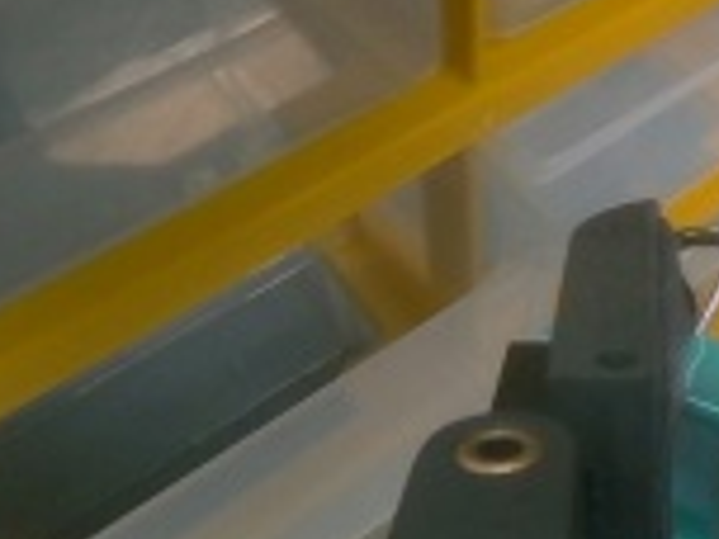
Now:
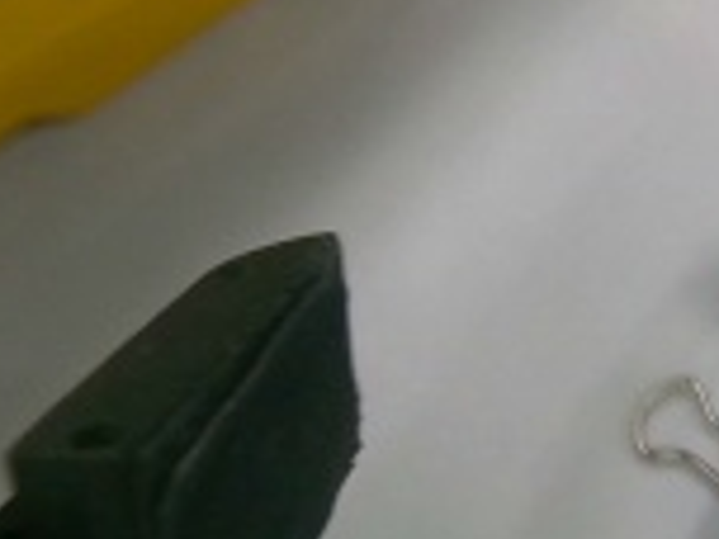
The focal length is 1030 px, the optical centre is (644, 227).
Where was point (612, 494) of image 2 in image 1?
out of view
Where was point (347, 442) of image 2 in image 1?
on the gripper
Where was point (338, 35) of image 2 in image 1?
out of view
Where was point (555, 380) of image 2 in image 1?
out of view
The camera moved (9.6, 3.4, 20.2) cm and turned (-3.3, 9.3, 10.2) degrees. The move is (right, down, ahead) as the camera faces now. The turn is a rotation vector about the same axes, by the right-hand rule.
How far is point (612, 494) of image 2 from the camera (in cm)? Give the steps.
In image 1: out of view, so can't triangulate
Depth by eye ≈ 18.2 cm
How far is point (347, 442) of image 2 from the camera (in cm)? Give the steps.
In image 1: it moves with the camera, so can't triangulate
Depth by eye ≈ 9.5 cm
